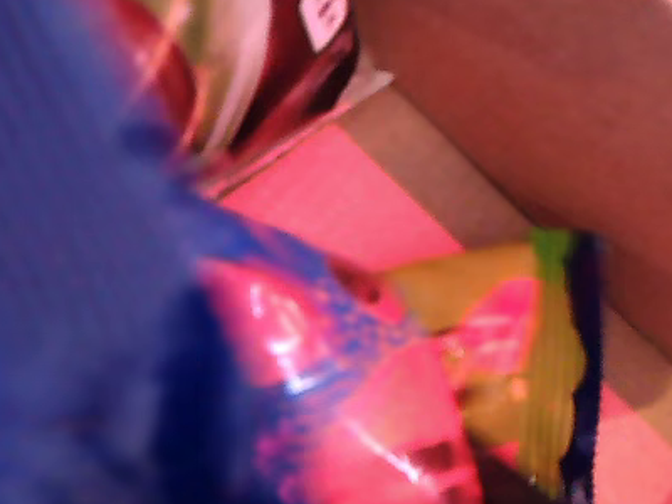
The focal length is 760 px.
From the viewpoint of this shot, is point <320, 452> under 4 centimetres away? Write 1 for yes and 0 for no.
0

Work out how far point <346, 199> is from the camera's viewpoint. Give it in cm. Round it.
15

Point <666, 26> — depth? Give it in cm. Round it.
10

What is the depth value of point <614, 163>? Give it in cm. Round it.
12

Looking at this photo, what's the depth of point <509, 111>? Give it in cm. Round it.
13

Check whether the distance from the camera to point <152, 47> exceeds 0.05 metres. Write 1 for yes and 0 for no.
1

